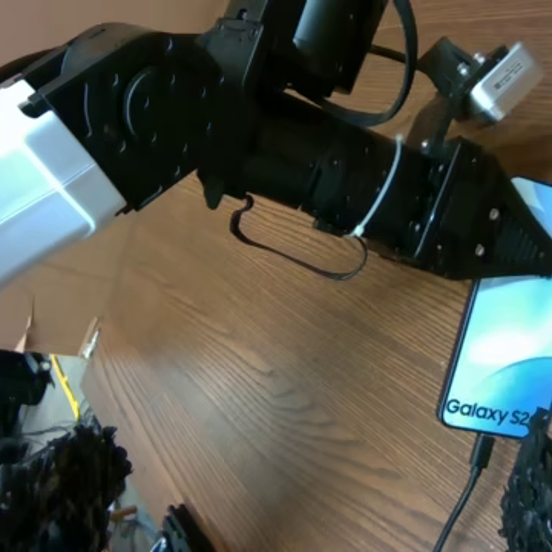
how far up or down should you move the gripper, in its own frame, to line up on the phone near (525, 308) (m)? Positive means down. 0.079
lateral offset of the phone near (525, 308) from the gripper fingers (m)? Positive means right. 0.129
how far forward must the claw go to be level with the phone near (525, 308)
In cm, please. 20.5
